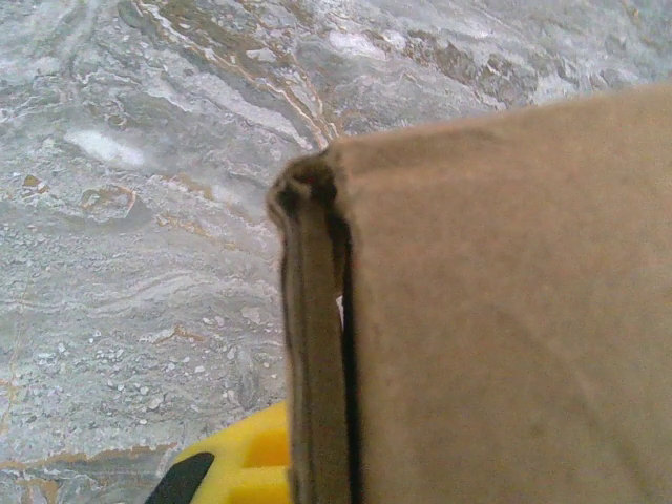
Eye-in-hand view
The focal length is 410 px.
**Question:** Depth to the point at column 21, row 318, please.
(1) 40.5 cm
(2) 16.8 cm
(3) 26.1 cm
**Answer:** 2

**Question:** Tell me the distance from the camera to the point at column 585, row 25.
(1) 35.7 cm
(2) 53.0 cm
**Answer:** 1

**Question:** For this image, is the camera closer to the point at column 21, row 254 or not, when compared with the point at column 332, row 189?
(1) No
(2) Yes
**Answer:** 1

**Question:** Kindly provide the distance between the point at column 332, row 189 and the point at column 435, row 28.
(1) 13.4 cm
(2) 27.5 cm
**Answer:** 2

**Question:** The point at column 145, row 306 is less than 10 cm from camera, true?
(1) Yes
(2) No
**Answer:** 2

